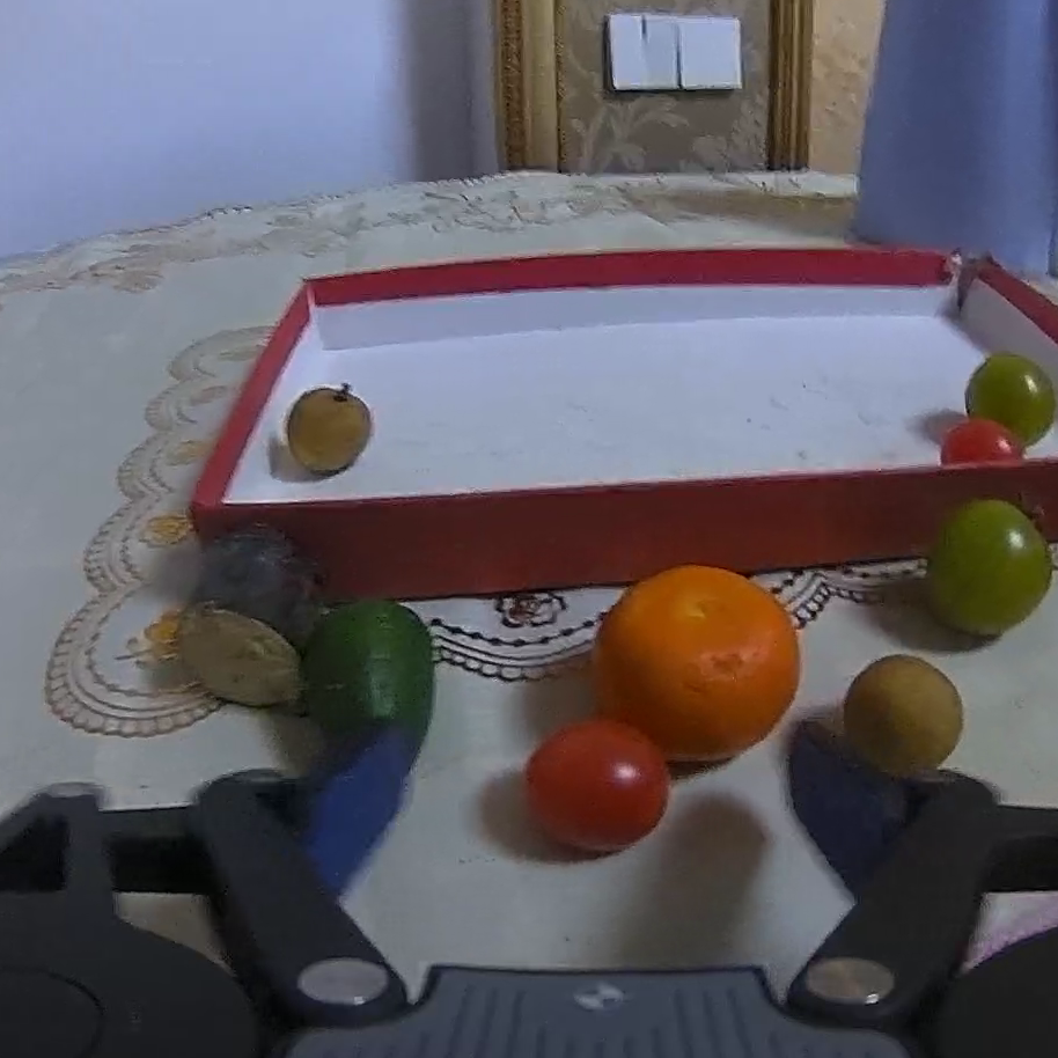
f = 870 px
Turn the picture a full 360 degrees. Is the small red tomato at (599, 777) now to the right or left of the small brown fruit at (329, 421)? right
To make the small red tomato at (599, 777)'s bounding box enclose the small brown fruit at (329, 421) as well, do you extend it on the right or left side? left
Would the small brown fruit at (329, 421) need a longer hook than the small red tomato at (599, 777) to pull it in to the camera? yes
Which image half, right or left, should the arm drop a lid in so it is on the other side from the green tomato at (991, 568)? left
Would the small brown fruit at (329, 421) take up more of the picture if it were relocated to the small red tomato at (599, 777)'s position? yes
